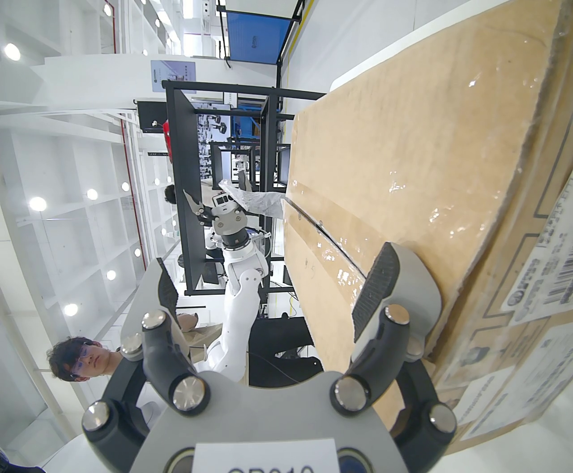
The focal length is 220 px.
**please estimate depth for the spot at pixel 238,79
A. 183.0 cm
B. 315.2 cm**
B. 315.2 cm

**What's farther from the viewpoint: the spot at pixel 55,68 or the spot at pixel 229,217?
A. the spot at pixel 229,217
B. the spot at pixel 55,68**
B. the spot at pixel 55,68

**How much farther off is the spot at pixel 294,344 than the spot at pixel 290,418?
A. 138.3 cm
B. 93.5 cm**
B. 93.5 cm

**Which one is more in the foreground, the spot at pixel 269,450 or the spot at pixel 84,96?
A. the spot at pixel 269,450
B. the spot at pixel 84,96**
A. the spot at pixel 269,450

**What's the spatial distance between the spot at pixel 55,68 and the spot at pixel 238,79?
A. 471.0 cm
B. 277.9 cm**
B. 277.9 cm

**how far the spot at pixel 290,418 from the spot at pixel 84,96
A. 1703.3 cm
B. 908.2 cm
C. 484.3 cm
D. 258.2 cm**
C. 484.3 cm

